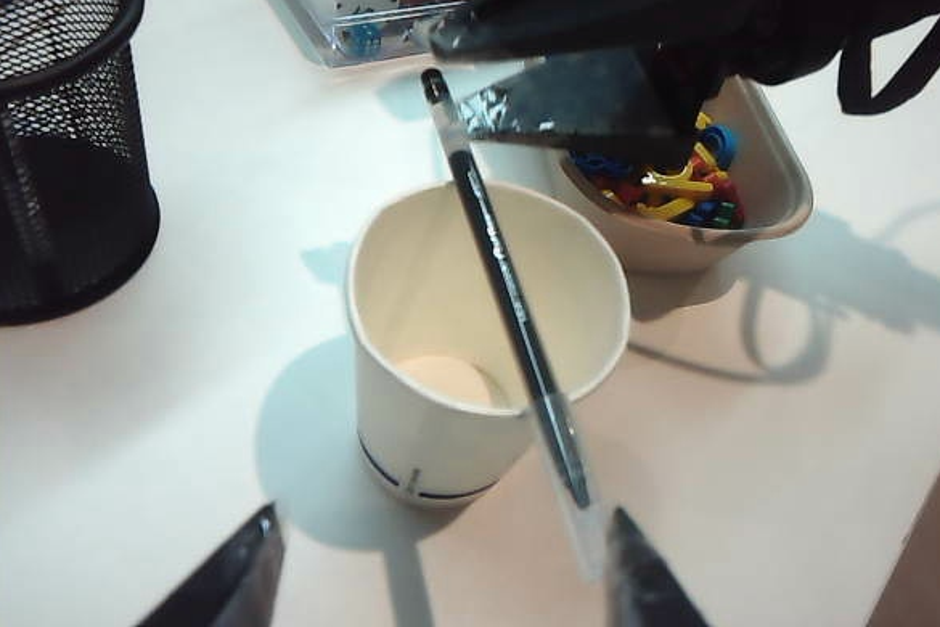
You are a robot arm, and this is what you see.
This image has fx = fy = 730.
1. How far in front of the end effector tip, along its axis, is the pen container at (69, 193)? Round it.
13 cm
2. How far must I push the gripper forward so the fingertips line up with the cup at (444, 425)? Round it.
6 cm
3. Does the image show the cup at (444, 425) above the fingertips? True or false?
true
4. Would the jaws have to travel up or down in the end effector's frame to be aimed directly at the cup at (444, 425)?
down
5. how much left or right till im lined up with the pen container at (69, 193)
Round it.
12 cm left
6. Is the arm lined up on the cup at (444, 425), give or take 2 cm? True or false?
false
